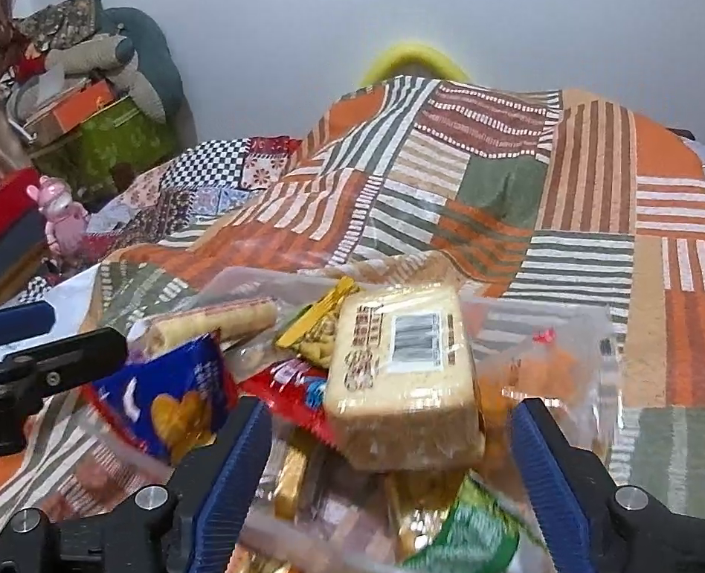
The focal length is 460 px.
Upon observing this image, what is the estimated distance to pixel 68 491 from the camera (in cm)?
26.5

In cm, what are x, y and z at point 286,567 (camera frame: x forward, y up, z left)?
(19.4, -13.7, 3.5)

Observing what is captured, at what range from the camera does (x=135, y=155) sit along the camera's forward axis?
4.882 feet

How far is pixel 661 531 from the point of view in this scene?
60mm

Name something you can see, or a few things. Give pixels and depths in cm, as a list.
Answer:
- bed (685, 278): 36.4 cm

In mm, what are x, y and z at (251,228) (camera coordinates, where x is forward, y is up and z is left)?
(524, 68, 117)

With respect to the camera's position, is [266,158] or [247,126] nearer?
[266,158]

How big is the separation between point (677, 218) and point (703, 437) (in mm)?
348

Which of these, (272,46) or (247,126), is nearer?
(272,46)

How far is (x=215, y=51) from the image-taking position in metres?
1.50

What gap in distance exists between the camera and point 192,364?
0.20 m

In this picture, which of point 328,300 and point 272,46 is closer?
point 328,300

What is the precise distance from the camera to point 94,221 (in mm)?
1001

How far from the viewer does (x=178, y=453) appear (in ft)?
0.65

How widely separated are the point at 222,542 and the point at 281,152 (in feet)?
3.26

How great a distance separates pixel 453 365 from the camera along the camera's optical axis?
0.538ft

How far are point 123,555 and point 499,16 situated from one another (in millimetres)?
1525

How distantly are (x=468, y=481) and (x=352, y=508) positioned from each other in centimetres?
9.7
